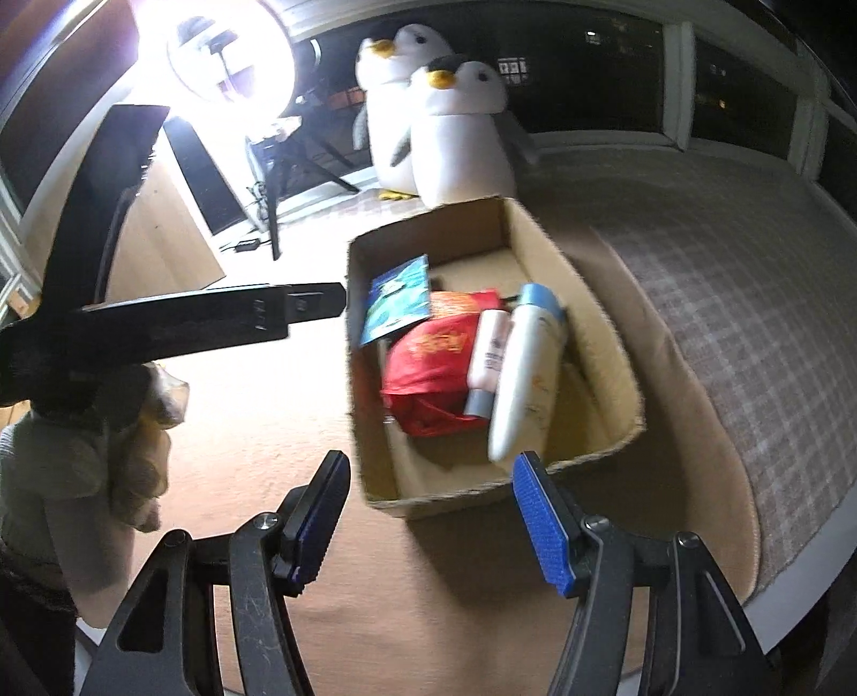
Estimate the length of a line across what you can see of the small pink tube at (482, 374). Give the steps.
Real span ≈ 7.4 cm
Opposite edges: (473, 416), (498, 309)
Span in the image = √((498 - 473)² + (416 - 309)²) = 110 px
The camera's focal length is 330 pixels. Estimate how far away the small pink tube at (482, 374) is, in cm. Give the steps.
Distance from the camera = focal length × real span / span in the image = 330 × 7.4 / 110 = 22.2 cm
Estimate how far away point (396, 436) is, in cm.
25.1
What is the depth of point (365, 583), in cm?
20.0
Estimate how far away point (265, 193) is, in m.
0.405
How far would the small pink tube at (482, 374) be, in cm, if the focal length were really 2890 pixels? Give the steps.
Distance from the camera = focal length × real span / span in the image = 2890 × 7.4 / 110 = 194.4 cm
